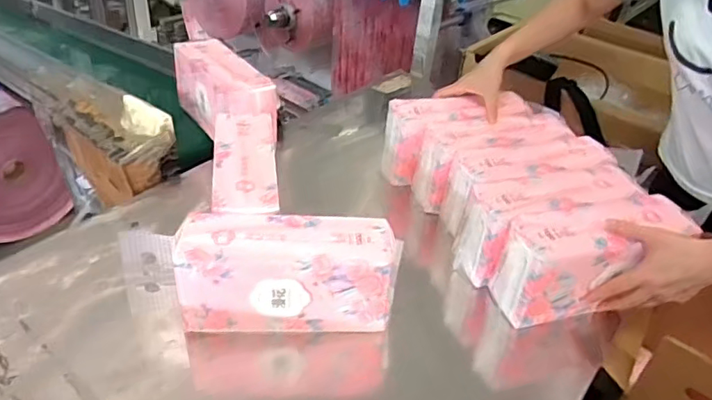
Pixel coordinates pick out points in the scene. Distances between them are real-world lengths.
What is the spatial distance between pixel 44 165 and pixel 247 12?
1.06 meters

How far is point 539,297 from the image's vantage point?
2.287ft

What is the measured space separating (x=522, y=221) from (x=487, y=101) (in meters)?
0.32

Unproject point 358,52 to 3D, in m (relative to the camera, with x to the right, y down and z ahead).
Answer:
(0.009, -0.550, 2.032)

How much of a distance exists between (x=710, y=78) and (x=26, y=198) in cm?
200.6

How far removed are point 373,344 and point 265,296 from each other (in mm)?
166

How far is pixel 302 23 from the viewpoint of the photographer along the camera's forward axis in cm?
214.9

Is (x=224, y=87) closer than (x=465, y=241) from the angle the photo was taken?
No

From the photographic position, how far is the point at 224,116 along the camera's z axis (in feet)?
2.86

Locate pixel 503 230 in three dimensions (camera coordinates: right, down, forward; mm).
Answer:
(195, 41, 722)

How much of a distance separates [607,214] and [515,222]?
12.9 cm

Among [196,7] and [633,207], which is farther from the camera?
[196,7]

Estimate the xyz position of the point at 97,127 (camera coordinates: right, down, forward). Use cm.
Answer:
(-47.8, -13.4, 100.9)

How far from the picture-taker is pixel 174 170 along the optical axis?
3.207 ft

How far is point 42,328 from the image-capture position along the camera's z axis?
67.9 cm

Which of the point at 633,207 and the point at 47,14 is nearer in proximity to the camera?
the point at 633,207

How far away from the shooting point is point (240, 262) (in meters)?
0.63

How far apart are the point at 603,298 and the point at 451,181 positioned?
0.27 meters

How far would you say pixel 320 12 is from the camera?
81.76 inches

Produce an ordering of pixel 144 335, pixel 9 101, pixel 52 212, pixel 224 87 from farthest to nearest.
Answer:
pixel 52 212, pixel 9 101, pixel 224 87, pixel 144 335

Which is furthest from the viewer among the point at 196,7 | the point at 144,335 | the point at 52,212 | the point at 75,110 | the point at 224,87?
the point at 196,7

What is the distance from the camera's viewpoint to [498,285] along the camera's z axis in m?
0.76

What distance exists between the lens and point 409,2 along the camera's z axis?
5.713 feet
